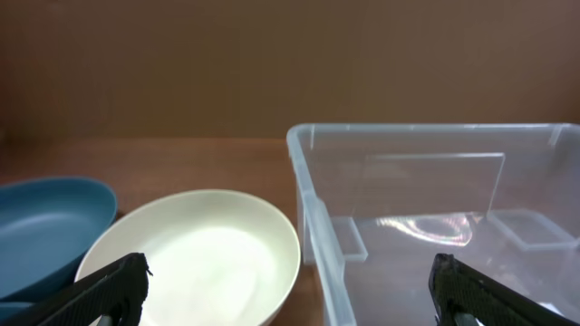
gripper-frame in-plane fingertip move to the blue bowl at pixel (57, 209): 0.304 m left, then 0.148 m down.
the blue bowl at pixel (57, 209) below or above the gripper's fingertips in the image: Above.
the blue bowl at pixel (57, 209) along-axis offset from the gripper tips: 0.242 m.
